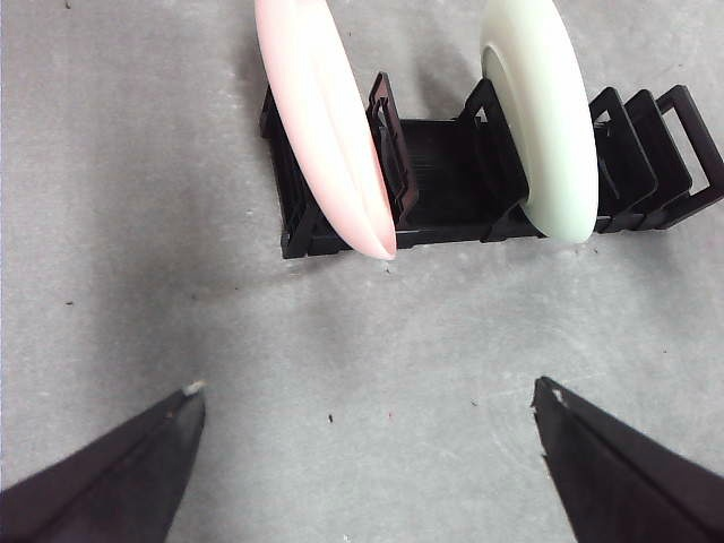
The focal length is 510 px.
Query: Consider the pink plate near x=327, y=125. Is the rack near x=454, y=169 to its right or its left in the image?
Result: right
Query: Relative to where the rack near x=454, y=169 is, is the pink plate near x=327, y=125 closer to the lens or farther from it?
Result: closer
